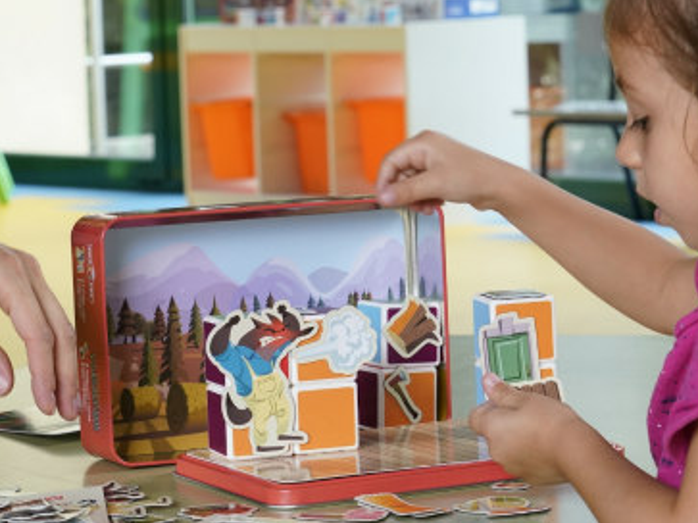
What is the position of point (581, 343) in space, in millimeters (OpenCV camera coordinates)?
(223, 78, 1794)

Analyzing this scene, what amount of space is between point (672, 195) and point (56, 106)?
696cm

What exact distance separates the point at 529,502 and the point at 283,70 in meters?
5.82

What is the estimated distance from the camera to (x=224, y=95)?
7.28 metres

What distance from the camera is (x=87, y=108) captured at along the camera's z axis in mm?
7940

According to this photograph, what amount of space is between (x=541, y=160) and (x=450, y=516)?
17.4 feet

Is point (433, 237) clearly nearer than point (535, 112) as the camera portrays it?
Yes

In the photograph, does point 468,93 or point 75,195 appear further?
point 75,195

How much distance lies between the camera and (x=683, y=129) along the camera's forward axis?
1290mm

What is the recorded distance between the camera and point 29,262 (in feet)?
4.50

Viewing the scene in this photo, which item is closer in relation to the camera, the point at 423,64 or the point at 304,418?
the point at 304,418

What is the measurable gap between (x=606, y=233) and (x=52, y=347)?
0.50 m

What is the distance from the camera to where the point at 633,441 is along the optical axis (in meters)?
1.40

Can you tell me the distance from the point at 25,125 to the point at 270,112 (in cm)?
172

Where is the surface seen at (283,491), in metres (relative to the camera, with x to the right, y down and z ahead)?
(-0.04, 0.15, 1.22)

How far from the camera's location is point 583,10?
21.6ft

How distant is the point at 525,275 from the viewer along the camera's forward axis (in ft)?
16.6

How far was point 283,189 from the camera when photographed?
7003 mm

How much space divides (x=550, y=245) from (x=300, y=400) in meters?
0.37

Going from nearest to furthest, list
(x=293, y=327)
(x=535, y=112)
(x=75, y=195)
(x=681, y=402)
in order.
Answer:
(x=681, y=402)
(x=293, y=327)
(x=535, y=112)
(x=75, y=195)

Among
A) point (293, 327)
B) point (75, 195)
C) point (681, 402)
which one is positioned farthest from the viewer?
point (75, 195)

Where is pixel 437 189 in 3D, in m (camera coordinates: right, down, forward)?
(0.07, -0.06, 1.48)

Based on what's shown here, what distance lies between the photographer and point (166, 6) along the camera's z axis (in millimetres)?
7637
